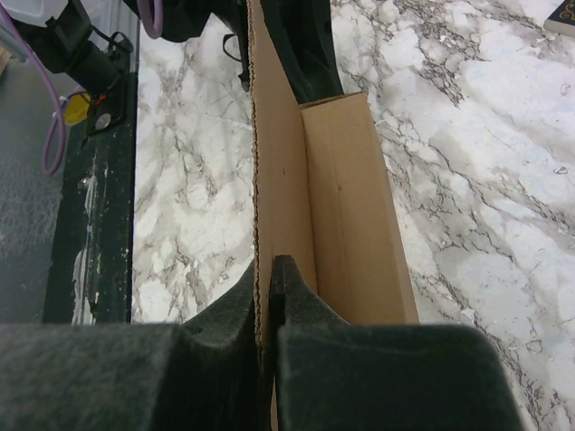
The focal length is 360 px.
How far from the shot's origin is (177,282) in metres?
0.369

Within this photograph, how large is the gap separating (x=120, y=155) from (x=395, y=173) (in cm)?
37.6

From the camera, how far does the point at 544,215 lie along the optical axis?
0.264 m

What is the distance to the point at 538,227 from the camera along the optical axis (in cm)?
26.2

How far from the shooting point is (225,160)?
414 mm

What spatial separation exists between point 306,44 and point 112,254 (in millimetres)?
318

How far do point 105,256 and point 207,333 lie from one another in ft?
1.345

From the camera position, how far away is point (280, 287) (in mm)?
104

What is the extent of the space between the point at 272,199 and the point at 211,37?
0.491m

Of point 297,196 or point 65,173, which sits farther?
point 65,173

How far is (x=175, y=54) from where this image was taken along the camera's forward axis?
1.808ft

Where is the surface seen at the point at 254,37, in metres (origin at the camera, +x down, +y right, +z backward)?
(-0.065, -0.012, -0.130)

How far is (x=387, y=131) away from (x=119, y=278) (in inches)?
13.05

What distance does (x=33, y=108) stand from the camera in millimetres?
658

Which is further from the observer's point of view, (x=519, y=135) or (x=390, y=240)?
(x=519, y=135)

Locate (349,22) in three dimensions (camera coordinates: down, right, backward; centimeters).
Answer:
(-23.5, 7.5, -43.1)

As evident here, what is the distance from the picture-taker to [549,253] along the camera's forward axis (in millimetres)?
252

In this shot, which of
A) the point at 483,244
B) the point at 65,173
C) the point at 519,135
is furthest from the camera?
the point at 65,173

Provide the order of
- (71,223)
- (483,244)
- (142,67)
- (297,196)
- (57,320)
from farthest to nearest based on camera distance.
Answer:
(142,67)
(71,223)
(57,320)
(483,244)
(297,196)

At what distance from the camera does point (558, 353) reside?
0.746 feet

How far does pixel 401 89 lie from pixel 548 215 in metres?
0.180

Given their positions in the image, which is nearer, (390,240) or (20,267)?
(390,240)

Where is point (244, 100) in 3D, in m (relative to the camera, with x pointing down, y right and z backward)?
(-0.144, -0.054, -0.446)
